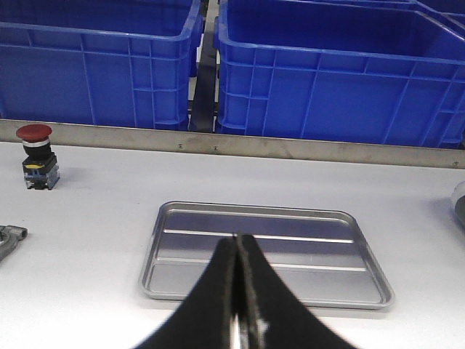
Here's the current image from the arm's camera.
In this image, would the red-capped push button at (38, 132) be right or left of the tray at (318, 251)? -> left
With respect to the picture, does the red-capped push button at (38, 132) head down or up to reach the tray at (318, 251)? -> down
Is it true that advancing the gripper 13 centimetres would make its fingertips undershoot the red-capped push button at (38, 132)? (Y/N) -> Y
